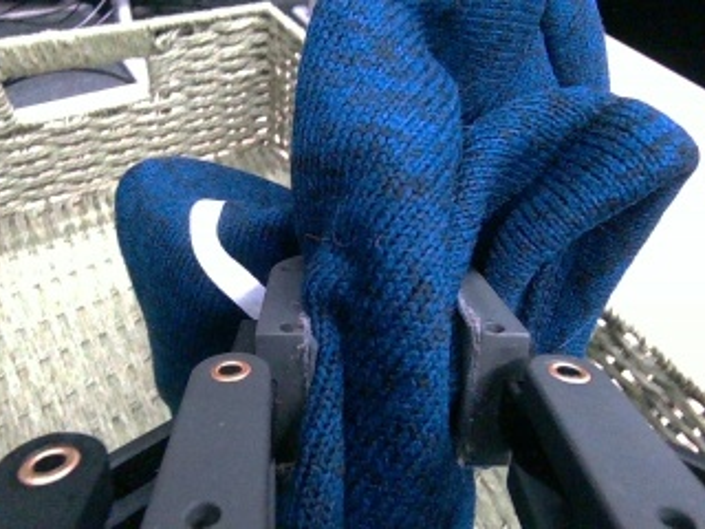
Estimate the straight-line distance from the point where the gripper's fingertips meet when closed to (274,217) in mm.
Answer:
33

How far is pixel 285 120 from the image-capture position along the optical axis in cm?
35.7

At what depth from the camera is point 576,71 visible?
0.375 feet

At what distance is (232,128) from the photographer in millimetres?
364

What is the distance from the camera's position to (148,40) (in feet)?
0.923

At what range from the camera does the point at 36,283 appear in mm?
283

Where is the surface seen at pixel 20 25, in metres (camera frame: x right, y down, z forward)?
(-1.190, -0.858, 1.643)

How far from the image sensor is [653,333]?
13.73 inches

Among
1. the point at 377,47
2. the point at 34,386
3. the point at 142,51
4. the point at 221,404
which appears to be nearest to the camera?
the point at 221,404

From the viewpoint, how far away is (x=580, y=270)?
100mm

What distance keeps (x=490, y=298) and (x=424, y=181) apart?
0.081 ft

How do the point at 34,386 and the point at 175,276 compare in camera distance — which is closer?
the point at 175,276

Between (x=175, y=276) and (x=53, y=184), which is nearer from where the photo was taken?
(x=175, y=276)

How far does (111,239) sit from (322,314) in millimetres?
281

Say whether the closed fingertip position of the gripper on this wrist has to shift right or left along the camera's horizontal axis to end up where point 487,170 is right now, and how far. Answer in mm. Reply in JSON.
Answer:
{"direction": "right", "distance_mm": 21}

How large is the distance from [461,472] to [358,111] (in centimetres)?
6.5

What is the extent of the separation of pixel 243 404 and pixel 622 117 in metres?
0.078

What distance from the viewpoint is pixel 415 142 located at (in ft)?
0.261

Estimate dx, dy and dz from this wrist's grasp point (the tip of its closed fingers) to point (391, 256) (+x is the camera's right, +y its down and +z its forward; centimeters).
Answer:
(0.2, -0.9, -3.7)

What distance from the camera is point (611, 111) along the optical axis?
0.279 feet

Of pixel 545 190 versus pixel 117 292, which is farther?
pixel 117 292

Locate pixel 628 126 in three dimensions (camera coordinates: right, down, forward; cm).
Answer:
(4.7, -2.4, 8.4)

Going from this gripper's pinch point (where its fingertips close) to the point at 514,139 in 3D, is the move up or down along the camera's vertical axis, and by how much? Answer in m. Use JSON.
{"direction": "up", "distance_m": 0.030}

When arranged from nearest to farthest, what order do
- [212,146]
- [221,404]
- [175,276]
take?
[221,404] → [175,276] → [212,146]

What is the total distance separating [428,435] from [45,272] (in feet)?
0.968

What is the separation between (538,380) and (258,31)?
0.316 meters

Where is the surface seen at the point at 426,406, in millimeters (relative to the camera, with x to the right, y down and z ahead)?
(12, 23, 77)
